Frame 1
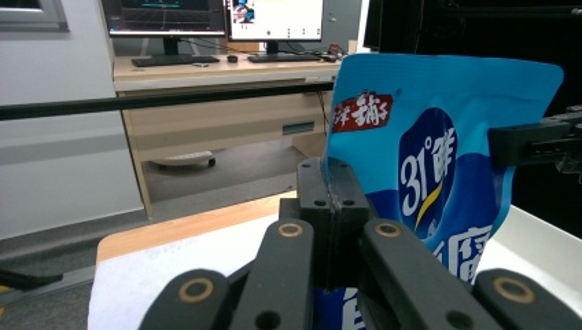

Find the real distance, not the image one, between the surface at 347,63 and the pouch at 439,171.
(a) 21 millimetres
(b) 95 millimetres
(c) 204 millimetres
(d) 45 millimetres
(b) 95 millimetres
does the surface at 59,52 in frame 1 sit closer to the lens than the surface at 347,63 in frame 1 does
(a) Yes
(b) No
(b) No
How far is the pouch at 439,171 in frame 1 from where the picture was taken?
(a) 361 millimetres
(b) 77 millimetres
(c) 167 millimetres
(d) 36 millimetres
(c) 167 millimetres
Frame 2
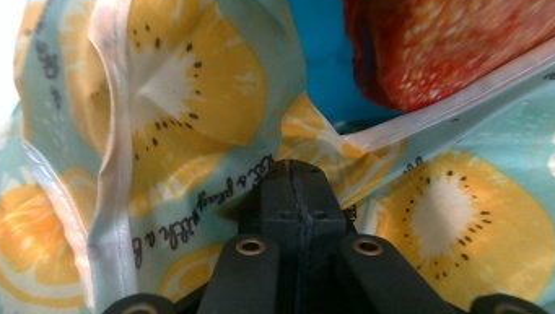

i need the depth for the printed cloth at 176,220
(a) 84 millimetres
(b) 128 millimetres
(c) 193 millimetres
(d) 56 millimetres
(a) 84 millimetres
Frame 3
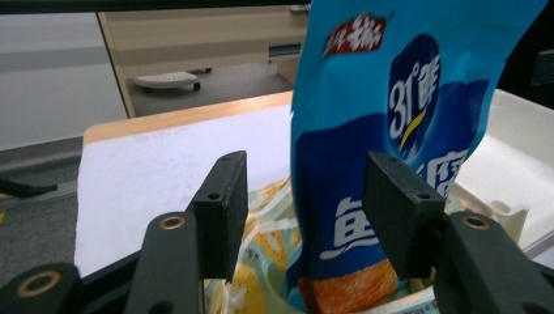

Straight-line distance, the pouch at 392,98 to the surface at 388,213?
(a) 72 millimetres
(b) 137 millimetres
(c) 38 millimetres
(a) 72 millimetres
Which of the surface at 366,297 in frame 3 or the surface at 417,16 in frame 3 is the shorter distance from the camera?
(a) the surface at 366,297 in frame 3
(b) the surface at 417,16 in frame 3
(b) the surface at 417,16 in frame 3
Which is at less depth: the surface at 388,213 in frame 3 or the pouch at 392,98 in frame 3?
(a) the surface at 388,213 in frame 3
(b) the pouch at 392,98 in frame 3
(a) the surface at 388,213 in frame 3
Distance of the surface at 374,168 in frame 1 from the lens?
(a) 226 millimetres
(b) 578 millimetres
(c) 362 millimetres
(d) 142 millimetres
(d) 142 millimetres
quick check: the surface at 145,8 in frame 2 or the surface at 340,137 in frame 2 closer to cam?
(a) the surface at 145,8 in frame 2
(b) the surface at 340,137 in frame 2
(a) the surface at 145,8 in frame 2
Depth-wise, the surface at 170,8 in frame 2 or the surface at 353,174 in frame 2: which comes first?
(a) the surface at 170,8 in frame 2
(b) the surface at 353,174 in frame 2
(a) the surface at 170,8 in frame 2
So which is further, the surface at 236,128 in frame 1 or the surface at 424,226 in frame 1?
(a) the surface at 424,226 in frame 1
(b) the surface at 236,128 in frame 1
(b) the surface at 236,128 in frame 1
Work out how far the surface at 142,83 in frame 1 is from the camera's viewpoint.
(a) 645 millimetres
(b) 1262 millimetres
(b) 1262 millimetres
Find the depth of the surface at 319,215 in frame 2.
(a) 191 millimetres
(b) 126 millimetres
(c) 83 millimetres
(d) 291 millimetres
(c) 83 millimetres
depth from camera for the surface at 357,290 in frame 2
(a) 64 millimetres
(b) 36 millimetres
(a) 64 millimetres
